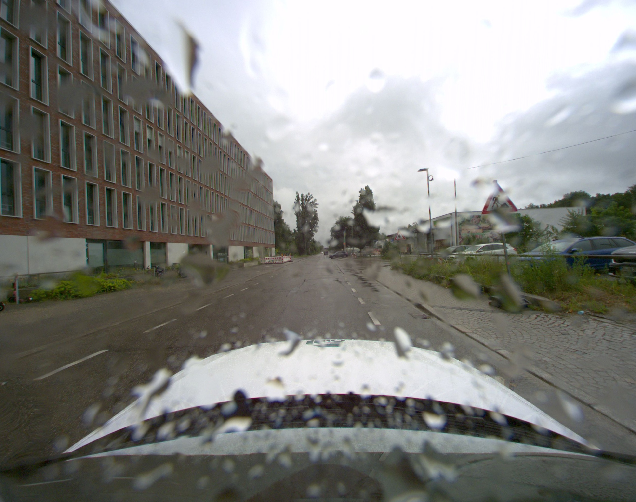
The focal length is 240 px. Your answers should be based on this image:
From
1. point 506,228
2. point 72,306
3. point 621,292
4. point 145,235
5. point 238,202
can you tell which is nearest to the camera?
point 621,292

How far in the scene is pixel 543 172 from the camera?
522 cm

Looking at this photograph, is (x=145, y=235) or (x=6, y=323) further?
(x=145, y=235)

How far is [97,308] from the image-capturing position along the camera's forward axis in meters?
8.22

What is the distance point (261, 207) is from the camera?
54.5 m

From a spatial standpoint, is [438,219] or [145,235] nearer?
[145,235]

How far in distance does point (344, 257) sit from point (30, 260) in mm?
46631

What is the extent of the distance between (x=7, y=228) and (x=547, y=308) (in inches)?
878

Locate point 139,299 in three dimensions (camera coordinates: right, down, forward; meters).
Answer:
(-7.41, 2.02, 9.65)

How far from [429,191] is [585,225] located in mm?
23759

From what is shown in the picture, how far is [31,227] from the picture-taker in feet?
43.2

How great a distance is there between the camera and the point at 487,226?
46.5 m

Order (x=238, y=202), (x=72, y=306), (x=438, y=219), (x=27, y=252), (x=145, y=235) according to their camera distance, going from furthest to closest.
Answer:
1. (x=438, y=219)
2. (x=238, y=202)
3. (x=145, y=235)
4. (x=27, y=252)
5. (x=72, y=306)

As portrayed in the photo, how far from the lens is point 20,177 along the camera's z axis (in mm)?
12856

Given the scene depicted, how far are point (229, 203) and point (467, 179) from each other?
37.2 meters

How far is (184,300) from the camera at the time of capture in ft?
31.7

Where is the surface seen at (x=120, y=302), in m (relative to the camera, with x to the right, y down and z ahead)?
(-7.73, 2.01, 9.11)

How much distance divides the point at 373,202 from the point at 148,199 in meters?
37.9

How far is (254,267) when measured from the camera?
3495 centimetres

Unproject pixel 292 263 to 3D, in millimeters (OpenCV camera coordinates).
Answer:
(-5763, 2550, 45763)

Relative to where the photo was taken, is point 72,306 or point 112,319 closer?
point 112,319

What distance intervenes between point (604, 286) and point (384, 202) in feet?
42.0

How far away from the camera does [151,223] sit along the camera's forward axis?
22.1m
